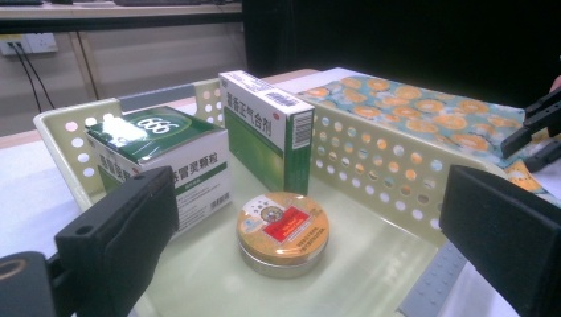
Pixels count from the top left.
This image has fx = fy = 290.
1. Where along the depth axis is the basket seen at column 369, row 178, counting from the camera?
About 0.260 metres
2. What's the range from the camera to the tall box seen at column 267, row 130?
About 0.257 metres
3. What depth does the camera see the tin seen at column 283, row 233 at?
About 0.210 metres
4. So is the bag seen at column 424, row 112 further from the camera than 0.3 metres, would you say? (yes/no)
Yes
